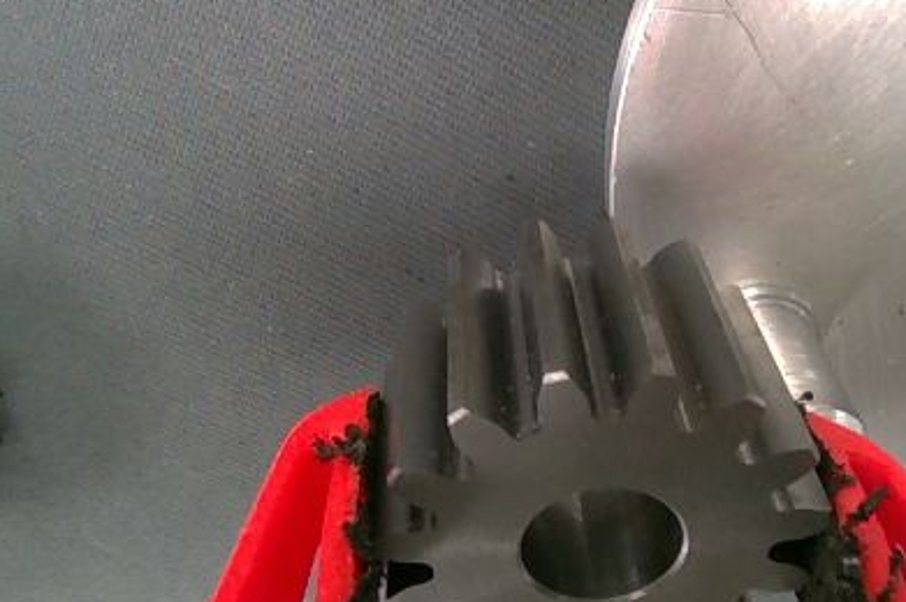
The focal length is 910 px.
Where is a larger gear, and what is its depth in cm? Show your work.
Position in the image: (601, 448)
Edge pixels: (388, 453), (814, 453)
Span in the image = 814 - 388 = 426 px
Actual span ~ 3.7 cm
Distance = focal length * actual span / span in the image = 910 * 3.7 / 426 = 7.9 cm
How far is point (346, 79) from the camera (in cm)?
11.8
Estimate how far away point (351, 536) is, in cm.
7.5
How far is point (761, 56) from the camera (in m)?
0.110
